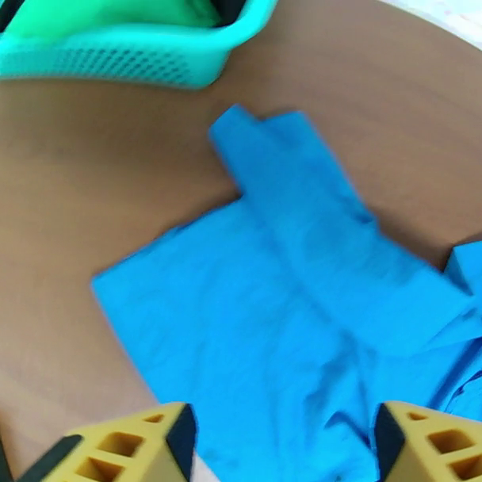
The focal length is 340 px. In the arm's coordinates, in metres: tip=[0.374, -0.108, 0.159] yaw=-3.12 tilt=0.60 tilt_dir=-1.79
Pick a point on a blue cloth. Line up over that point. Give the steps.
Blue cloth: pixel (272, 313)
Spot straight below the gripper: (257, 336)
Gap right in the picture ~ 0.010 m
Gap up in the picture ~ 0.017 m
Picture right, in the arm's axes = (cos(yaw), sin(yaw)) = (cos(-3.12), sin(-3.12)) = (-1.000, -0.022)
Picture up, in the arm's axes = (-sin(yaw), cos(yaw)) = (0.022, -1.000)
Move = gap right * picture right + gap up * picture up = 0.010 * (-1.000, -0.022) + 0.017 * (0.022, -1.000) = (-0.010, -0.017) m
Target = tip + move = (0.374, -0.108) + (-0.010, -0.017) = (0.364, -0.125) m
Distance to move = sqrt((-0.010)**2 + (-0.017)**2) = 0.01972 m
Lined up already (within 0.02 m)? 0.01972 < 0.02, so yes
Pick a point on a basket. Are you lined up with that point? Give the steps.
Basket: pixel (170, 55)
Spot straight below the gripper: (257, 336)
Gap right in the picture ~ -0.065 m
Gap up in the picture ~ 0.174 m
Picture right, in the arm's axes = (cos(yaw), sin(yaw)) = (cos(-3.12), sin(-3.12)) = (-1.000, -0.022)
Picture up, in the arm's axes = (-sin(yaw), cos(yaw)) = (0.022, -1.000)
Move = gap right * picture right + gap up * picture up = -0.065 * (-1.000, -0.022) + 0.174 * (0.022, -1.000) = (0.069, -0.173) m
Target = tip + move = (0.374, -0.108) + (0.069, -0.173) = (0.443, -0.281) m
Distance to move = sqrt(0.069**2 + (-0.173)**2) = 0.186 m
Lined up (within 0.02 m)? 0.186 >= 0.02, so no
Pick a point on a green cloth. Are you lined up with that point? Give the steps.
Green cloth: pixel (54, 22)
Spot straight below the gripper: (257, 336)
Gap right in the picture ~ -0.137 m
Gap up in the picture ~ 0.181 m
Picture right, in the arm's axes = (cos(yaw), sin(yaw)) = (cos(-3.12), sin(-3.12)) = (-1.000, -0.022)
Picture up, in the arm's axes = (-sin(yaw), cos(yaw)) = (0.022, -1.000)
Move = gap right * picture right + gap up * picture up = -0.137 * (-1.000, -0.022) + 0.181 * (0.022, -1.000) = (0.141, -0.178) m
Target = tip + move = (0.374, -0.108) + (0.141, -0.178) = (0.515, -0.286) m
Distance to move = sqrt(0.141**2 + (-0.178)**2) = 0.227 m
Lined up (within 0.02 m)? 0.227 >= 0.02, so no
